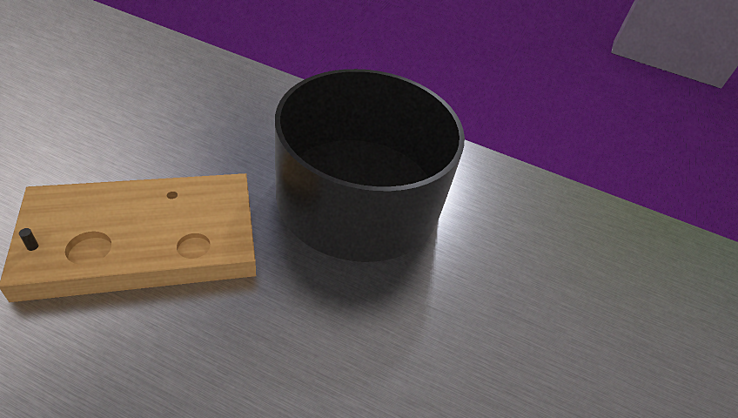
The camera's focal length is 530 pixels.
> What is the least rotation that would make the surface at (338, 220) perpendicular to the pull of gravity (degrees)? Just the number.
89
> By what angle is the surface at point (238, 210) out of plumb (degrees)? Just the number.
90
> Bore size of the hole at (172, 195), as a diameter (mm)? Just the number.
6
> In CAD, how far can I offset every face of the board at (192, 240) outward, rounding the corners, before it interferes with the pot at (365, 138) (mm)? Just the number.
18
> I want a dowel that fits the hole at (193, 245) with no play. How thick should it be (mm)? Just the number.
18
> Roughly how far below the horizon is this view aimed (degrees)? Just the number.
47
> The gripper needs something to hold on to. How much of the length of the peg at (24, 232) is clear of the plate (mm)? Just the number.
12
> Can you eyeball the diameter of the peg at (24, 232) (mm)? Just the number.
6
